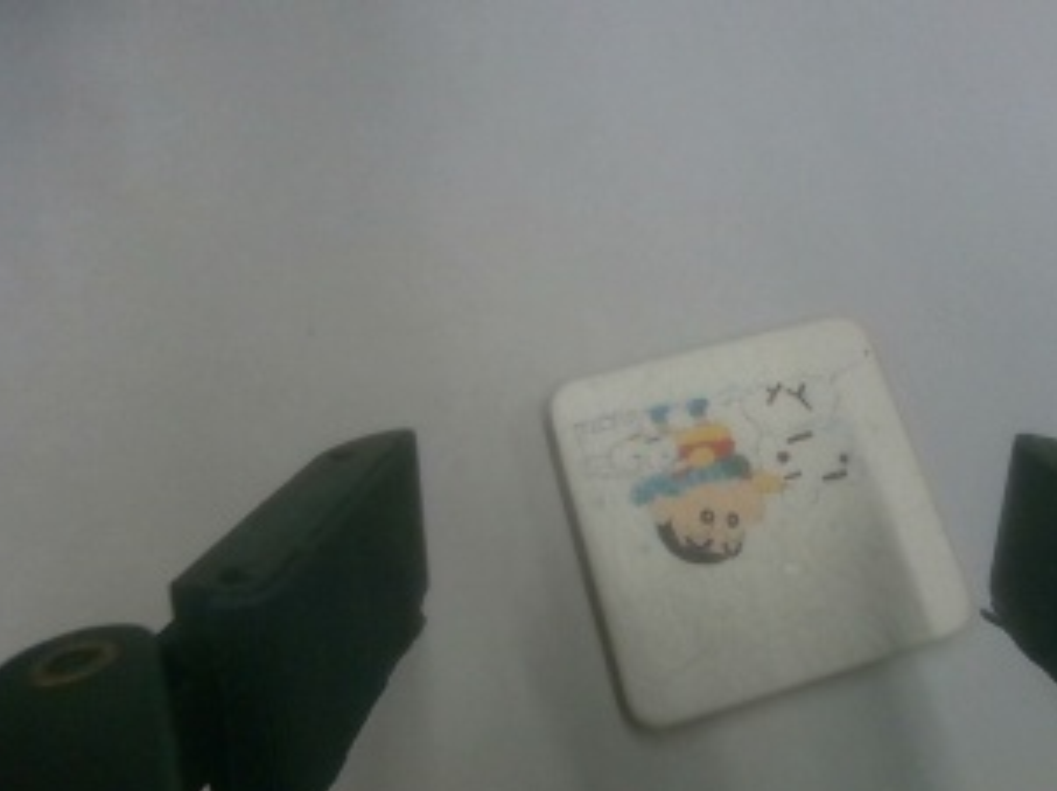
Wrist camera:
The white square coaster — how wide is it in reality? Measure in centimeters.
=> 5.8 centimetres
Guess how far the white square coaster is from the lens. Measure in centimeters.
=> 12.7 centimetres
